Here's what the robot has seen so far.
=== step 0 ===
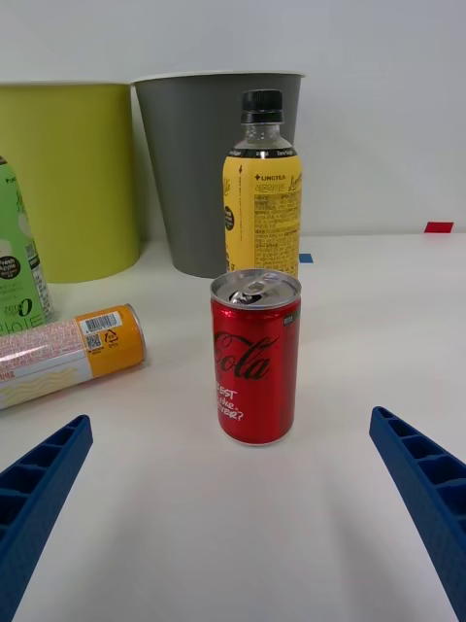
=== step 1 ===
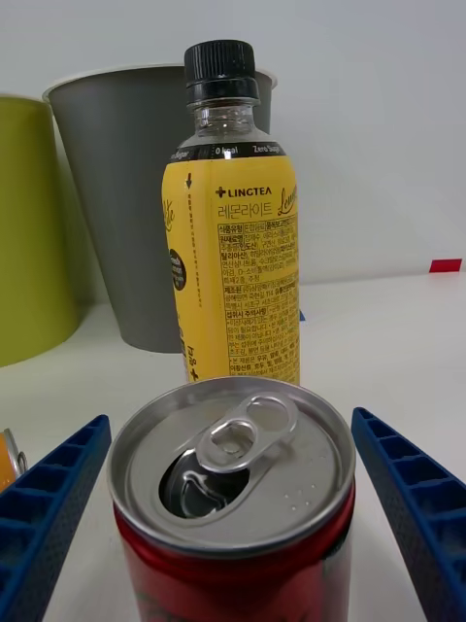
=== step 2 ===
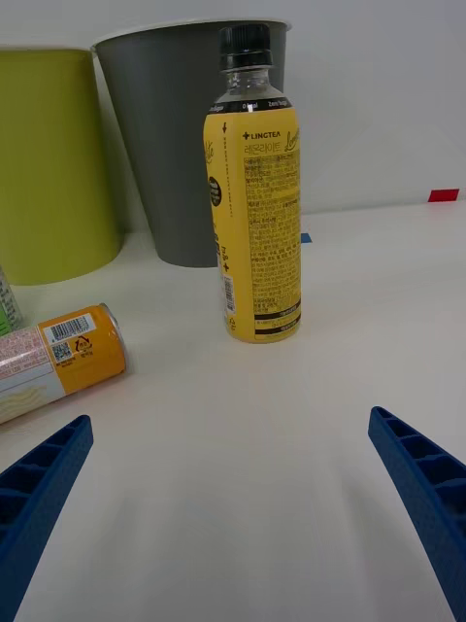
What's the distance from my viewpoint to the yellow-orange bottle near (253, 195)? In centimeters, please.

23.7cm

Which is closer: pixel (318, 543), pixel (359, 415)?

pixel (318, 543)

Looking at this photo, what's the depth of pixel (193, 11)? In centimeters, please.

44.5cm

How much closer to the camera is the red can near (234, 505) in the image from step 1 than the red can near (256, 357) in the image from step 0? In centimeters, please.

14.2cm

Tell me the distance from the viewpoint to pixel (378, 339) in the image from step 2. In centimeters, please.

29.1cm

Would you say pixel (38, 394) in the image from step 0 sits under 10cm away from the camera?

no

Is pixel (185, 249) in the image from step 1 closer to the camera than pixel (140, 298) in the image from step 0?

yes

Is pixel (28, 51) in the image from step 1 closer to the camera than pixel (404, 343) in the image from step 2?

no

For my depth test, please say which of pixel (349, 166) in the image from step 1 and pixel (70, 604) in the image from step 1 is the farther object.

pixel (349, 166) in the image from step 1

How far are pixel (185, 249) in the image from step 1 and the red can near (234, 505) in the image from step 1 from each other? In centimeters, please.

11.4cm

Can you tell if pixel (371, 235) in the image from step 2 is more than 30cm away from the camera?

yes

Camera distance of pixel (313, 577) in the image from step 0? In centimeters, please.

17.7cm

